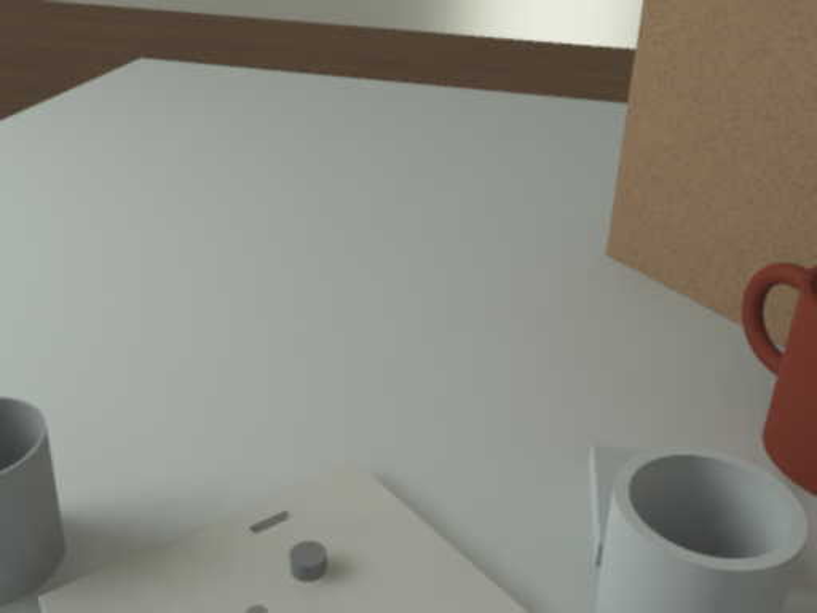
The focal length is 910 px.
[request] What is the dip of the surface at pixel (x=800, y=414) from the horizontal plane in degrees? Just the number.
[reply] 90
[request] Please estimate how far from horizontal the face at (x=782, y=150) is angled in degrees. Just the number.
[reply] 90
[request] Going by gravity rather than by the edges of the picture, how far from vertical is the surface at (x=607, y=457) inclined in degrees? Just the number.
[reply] 90
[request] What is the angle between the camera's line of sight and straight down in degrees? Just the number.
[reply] 62
